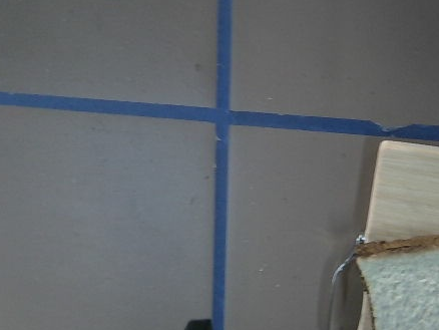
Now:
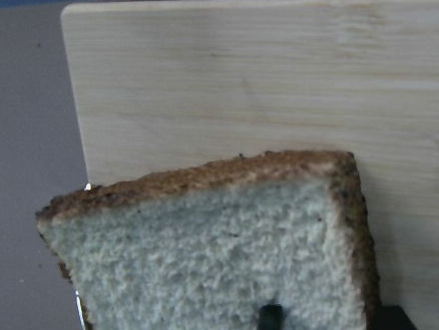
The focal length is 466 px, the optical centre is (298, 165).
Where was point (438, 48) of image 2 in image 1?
out of view
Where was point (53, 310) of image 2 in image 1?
[298, 306]
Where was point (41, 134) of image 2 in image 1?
[327, 201]
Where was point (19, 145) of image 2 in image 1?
[310, 205]
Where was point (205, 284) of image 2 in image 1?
out of view
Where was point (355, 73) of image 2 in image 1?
out of view
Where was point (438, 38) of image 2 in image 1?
out of view
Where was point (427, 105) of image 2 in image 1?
out of view
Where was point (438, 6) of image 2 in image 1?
out of view
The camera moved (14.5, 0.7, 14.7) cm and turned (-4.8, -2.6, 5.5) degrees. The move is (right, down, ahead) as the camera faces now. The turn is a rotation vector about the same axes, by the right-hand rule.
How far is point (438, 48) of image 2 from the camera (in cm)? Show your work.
Same point in image 1: out of view, so can't triangulate
Estimated depth: about 13.4 cm
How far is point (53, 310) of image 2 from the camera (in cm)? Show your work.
Same point in image 1: (298, 306)
Lens distortion: small
Corrected for the turn = (298, 306) rotated by (4.8, 2.6, -5.5) degrees = (330, 263)
Shift in x = 330 - 53 = 277 px
Pixels from centre = 330 - 298 = 32 px
Depth = (focal length * move right - pixels from centre * move ahead) / shift = (466 * 14.5 - 32 * 14.7) / 277 = (6757 - 470.4) / 277 = 6286.6 / 277 = 22.7 cm
